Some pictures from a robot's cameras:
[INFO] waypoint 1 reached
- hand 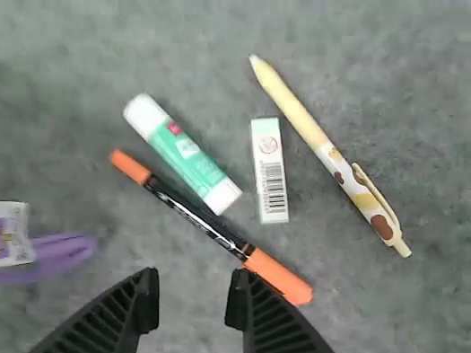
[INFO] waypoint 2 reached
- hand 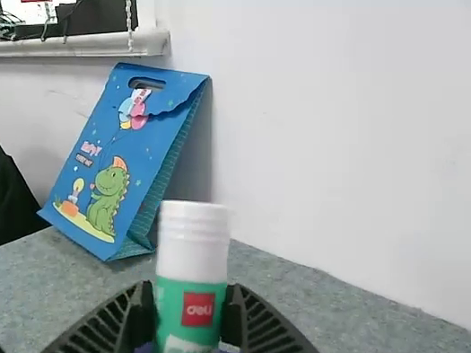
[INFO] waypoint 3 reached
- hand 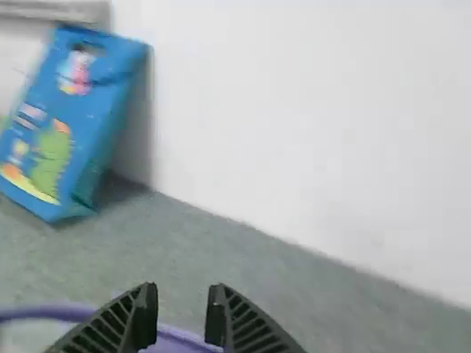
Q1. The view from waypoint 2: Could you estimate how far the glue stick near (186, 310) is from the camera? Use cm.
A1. 11.6 centimeters.

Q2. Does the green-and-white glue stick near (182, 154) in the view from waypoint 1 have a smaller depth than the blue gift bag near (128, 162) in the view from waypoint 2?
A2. Yes.

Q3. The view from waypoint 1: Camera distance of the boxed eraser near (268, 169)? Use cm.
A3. 22.4 centimeters.

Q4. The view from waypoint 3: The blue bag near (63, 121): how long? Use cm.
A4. 26.0 centimeters.

